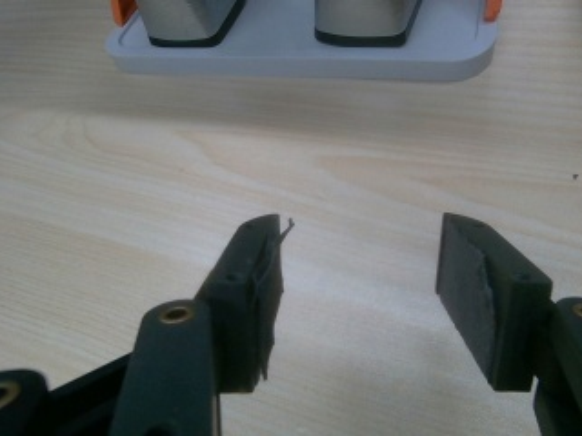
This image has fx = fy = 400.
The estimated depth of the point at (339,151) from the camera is 187 millimetres.
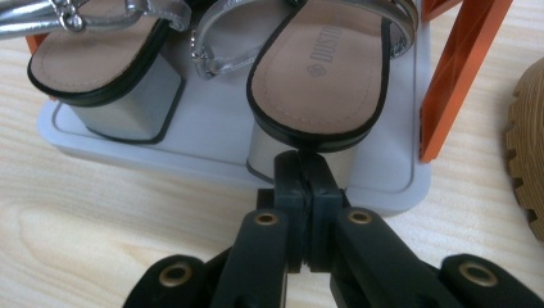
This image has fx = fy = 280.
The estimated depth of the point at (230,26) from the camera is 203 millimetres.
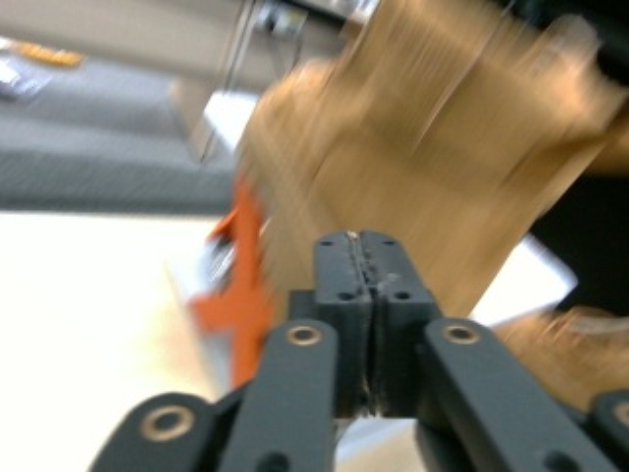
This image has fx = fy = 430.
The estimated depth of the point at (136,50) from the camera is 1424 millimetres.
